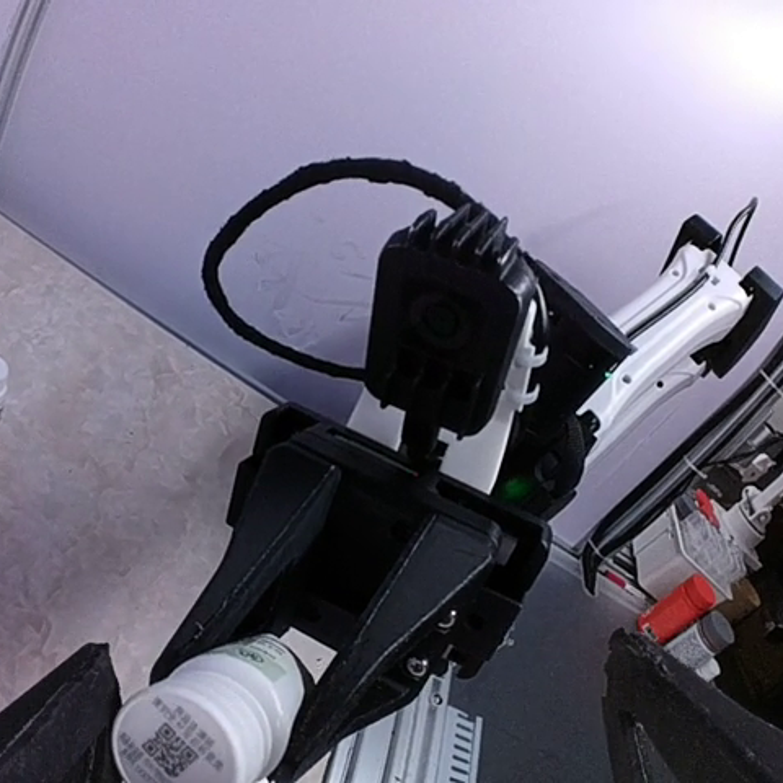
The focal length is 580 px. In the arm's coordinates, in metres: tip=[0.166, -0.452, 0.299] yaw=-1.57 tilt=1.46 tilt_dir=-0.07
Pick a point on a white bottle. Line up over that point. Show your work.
White bottle: pixel (211, 725)
Going straight down, the gripper lands at: (309, 718)
Offset right in the picture ≈ -0.024 m
Offset up in the picture ≈ -0.012 m
Picture right, in the arm's axes = (cos(yaw), sin(yaw)) = (cos(-1.57), sin(-1.57)) = (0.001, -1.000)
Picture up, in the arm's axes = (-sin(yaw), cos(yaw)) = (1.000, 0.001)
Move = offset right × picture right + offset up × picture up = -0.024 × (0.001, -1.000) + (-0.012) × (1.000, 0.001) = (-0.012, 0.024) m
Goal = tip + move = (0.166, -0.452) + (-0.012, 0.024) = (0.154, -0.428) m
Length of the move = √((-0.012)² + 0.024²) = 0.027 m
Lined up already (within 0.02 m)? 0.027 ≥ 0.02, so no
